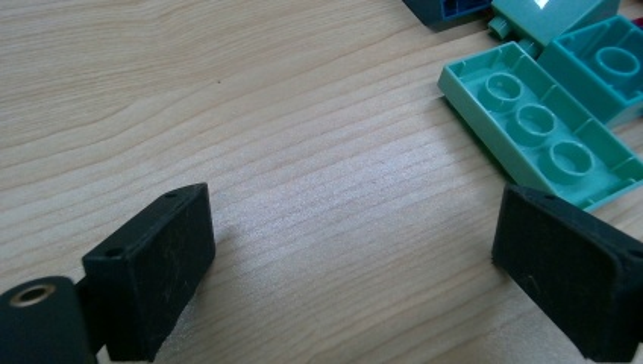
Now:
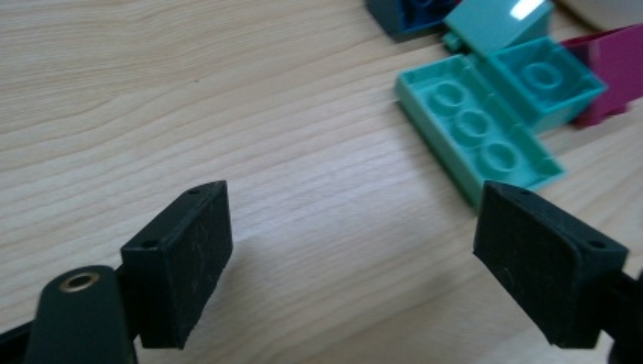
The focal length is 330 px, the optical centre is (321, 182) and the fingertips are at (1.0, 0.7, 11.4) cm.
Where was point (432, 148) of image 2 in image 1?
[486, 149]
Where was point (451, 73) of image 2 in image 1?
[502, 63]
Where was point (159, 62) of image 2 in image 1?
[179, 63]
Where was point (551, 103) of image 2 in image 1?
[632, 94]
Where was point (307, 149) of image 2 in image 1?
[343, 153]
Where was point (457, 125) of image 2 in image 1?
[514, 122]
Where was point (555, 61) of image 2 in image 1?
[629, 45]
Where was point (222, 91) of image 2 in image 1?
[247, 92]
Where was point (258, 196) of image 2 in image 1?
[290, 207]
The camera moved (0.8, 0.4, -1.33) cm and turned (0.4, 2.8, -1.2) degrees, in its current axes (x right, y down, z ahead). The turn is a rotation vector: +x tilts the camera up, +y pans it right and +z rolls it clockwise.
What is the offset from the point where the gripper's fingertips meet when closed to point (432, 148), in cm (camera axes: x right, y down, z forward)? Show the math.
In image 1: (486, 149)
Lens distortion: small
Without the rotation = (486, 149) rotated by (-0.4, -2.8, 1.2) degrees = (467, 155)
Shift in x = 467 − 432 = 35 px
Pixels from centre = 467 − 321 = 146 px
Depth = (focal length × move right − pixels from centre × move ahead) / shift = (330 × 0.8 − 146 × (-1.33)) / 35 = (264 − (-194.18)) / 35 = 458.18 / 35 = 13.1 cm
Right of the camera = (x − centre x) × depth / focal length = (432 − 321) × 13.1 / 330 = 4.4 cm
Down from the camera = (y − centre y) × depth / focal length = (148 − 182) × 13.1 / 330 = -1.3 cm
Offset = (right, down, depth) − fingertips = (4.4, -1.3, 13.1) − (1.0, 0.7, 11.4) = (3.4, -2.0, 1.7) cm
If I closed now, would that point be between the fingertips? no
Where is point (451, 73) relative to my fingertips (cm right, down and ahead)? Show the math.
In image 1: (502, 63)
Lens distortion: small
Without the rotation = (502, 63) rotated by (-0.4, -2.8, 1.2) degrees = (483, 72)
Shift in x = 483 − 451 = 32 px
Pixels from centre = 483 − 321 = 162 px
Depth = (focal length × move right − pixels from centre × move ahead) / shift = (330 × 0.8 − 162 × (-1.33)) / 32 = (264 − (-215.46)) / 32 = 479.46 / 32 = 15.0 cm
Right of the camera = (x − centre x) × depth / focal length = (451 − 321) × 15.0 / 330 = 5.9 cm
Down from the camera = (y − centre y) × depth / focal length = (73 − 182) × 15.0 / 330 = -5.0 cm
Offset = (right, down, depth) − fingertips = (5.9, -5.0, 15.0) − (1.0, 0.7, 11.4) = (4.9, -5.7, 3.6) cm
If I closed now, would that point be between the fingertips? no
